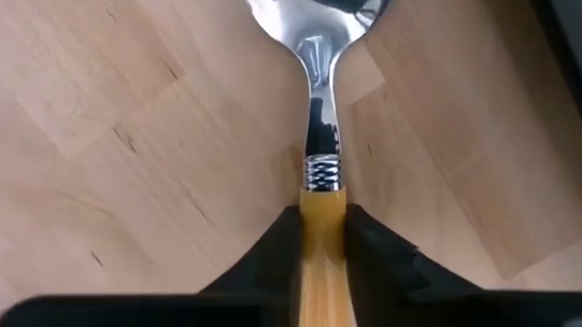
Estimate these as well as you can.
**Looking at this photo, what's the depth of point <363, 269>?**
Roughly 8.1 cm from the viewpoint.

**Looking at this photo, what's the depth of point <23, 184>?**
Roughly 8.5 cm from the viewpoint.

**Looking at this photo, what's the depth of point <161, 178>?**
Roughly 8.2 cm from the viewpoint.

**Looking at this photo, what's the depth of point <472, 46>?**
Roughly 7.4 cm from the viewpoint.

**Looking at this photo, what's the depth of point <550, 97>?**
Roughly 7.9 cm from the viewpoint.

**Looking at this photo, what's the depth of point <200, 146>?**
Roughly 8.0 cm from the viewpoint.

